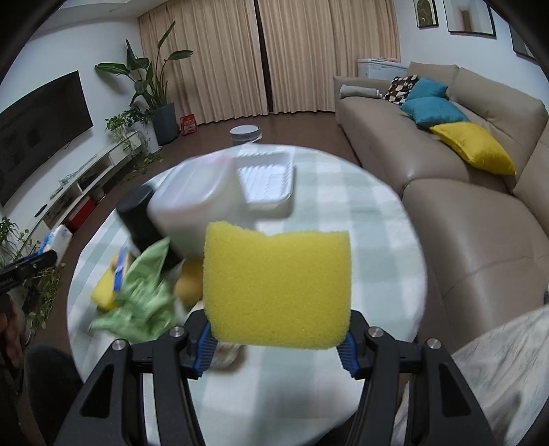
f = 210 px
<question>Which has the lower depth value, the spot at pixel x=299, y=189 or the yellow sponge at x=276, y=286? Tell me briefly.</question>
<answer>The yellow sponge at x=276, y=286, it seems.</answer>
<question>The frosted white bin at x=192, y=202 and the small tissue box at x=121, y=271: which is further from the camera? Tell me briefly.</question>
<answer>The small tissue box is the more distant one.</answer>
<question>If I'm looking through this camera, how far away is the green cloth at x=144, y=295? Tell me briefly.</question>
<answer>About 7.2 inches.</answer>
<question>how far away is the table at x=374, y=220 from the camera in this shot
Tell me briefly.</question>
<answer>12.0 inches, roughly.</answer>
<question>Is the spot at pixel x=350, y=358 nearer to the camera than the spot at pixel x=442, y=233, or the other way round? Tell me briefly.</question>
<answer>The spot at pixel x=350, y=358 is closest.</answer>
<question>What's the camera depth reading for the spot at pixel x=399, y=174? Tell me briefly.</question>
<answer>Its depth is about 26.1 inches.</answer>
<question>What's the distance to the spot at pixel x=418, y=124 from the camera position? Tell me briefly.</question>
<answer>31.7 inches from the camera.</answer>
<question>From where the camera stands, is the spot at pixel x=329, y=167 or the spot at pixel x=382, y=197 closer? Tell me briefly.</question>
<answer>The closer one is the spot at pixel x=382, y=197.</answer>
